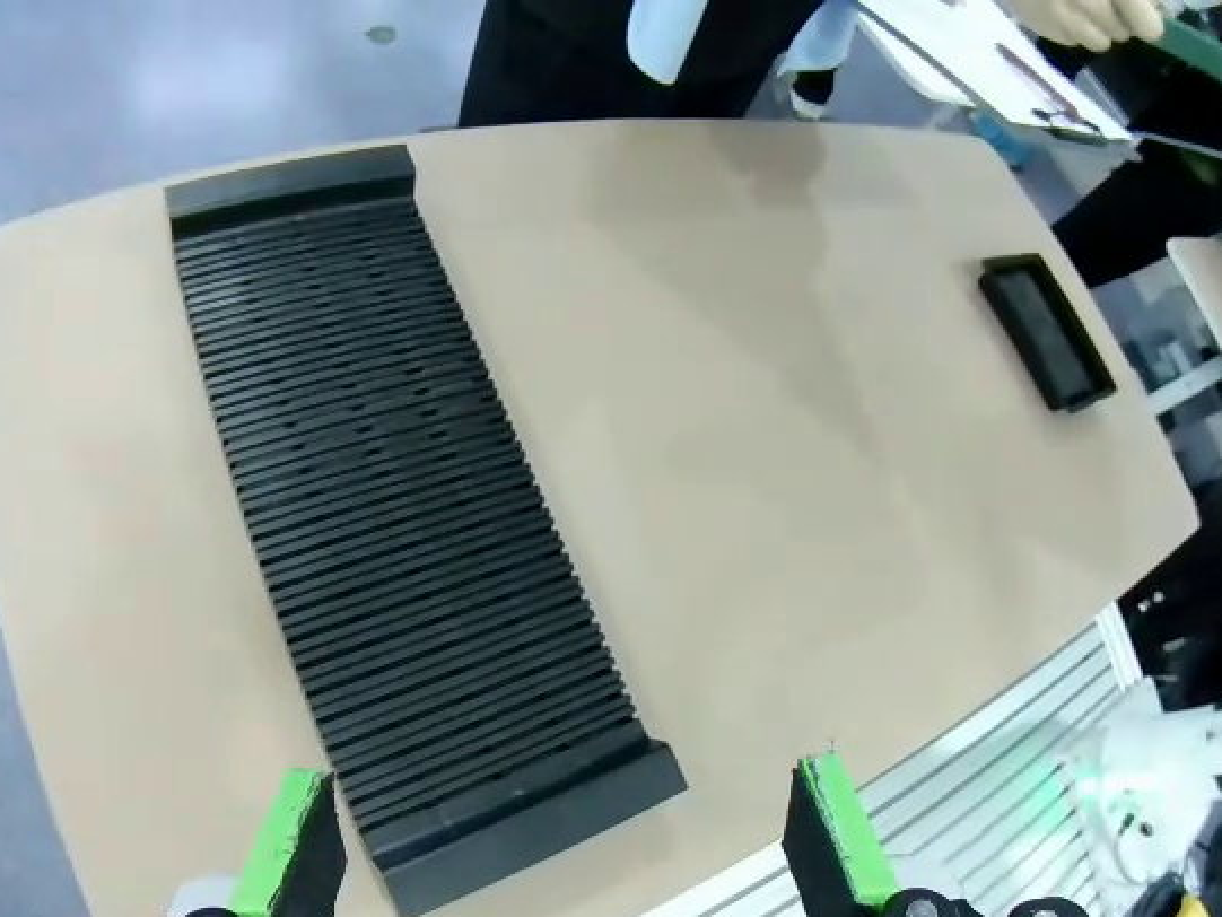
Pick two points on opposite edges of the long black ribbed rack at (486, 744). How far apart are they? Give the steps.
Real span ≈ 17.4 cm
Edge pixels: (262, 566), (521, 452)
Apparent span = √((521 − 262)² + (566 − 452)²) = 283 px
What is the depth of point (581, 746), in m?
0.465
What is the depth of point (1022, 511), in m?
0.698
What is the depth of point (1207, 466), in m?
2.417
